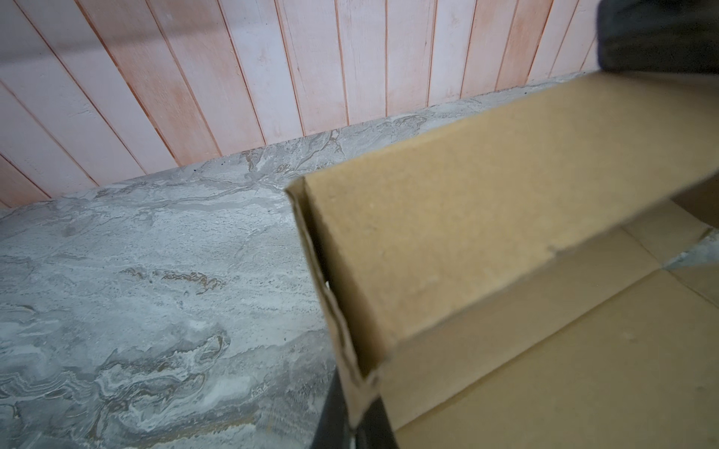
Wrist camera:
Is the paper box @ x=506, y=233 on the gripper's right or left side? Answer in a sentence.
To center on the paper box @ x=506, y=233, the arm must translate right.
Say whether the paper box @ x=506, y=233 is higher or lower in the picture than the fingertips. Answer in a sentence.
In the picture, the paper box @ x=506, y=233 appears higher than the fingertips.
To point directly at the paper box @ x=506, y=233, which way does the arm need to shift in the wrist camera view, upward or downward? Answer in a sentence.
To face the paper box @ x=506, y=233 head-on, the arm should shift in its camera frame up.
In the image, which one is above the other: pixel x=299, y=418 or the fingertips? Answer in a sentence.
In the image, the fingertips are above pixel x=299, y=418.
